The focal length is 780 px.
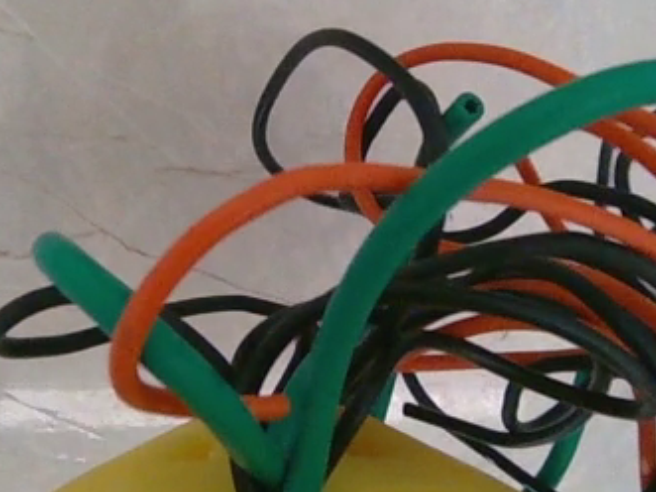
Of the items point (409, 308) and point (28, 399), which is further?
point (28, 399)

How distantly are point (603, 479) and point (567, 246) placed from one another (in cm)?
12.8

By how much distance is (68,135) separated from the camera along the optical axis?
13.2 centimetres

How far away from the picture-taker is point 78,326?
0.143 m

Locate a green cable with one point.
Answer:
(333, 364)

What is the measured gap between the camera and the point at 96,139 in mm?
134

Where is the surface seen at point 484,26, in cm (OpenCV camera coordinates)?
(3.0, -4.2, 14.8)

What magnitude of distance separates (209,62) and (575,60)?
0.073 meters

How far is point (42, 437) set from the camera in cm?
14.8

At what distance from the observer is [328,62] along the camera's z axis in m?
0.141

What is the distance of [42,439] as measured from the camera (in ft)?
0.485

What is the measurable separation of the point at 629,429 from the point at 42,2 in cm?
15.5

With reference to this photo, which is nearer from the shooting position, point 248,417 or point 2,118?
point 248,417

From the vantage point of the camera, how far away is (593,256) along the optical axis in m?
0.080

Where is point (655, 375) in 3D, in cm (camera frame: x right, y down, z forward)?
(3.4, 1.4, 8.7)

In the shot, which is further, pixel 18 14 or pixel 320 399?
pixel 18 14

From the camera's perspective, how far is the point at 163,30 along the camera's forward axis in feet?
0.432

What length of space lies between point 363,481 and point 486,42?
102 mm
